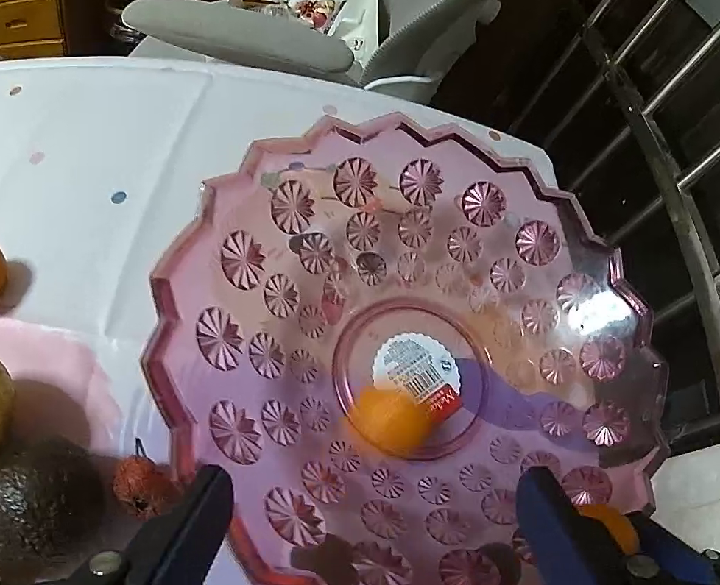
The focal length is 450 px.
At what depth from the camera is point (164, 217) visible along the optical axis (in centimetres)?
26.9

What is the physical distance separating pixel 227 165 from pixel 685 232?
40.5cm

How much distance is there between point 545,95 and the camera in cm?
65.6

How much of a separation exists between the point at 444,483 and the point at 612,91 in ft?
1.76

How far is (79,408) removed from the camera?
0.662 feet

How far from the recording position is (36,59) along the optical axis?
317 millimetres

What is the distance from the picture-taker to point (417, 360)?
26.1 cm

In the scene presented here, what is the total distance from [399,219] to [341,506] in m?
0.17

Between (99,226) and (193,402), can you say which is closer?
(193,402)

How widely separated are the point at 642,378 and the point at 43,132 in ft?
1.50

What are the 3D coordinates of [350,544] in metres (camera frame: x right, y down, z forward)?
(-0.005, 0.104, 0.168)

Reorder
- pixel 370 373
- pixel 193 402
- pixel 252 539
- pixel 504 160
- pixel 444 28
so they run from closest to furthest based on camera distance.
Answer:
1. pixel 252 539
2. pixel 193 402
3. pixel 370 373
4. pixel 504 160
5. pixel 444 28

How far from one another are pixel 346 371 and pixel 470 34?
0.49m

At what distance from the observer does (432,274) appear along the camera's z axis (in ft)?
0.95

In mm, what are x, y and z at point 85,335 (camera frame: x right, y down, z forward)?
(-154, 19, 221)

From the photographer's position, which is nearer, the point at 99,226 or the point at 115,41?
the point at 99,226

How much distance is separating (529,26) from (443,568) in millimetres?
817

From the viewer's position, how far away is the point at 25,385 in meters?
0.20

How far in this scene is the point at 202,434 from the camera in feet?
0.52

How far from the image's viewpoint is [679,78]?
368mm

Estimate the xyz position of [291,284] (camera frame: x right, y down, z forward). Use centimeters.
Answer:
(-3.7, -0.5, 24.1)

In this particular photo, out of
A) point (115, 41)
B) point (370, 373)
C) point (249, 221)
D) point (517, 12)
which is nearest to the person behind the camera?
point (249, 221)

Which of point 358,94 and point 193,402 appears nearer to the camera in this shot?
point 193,402
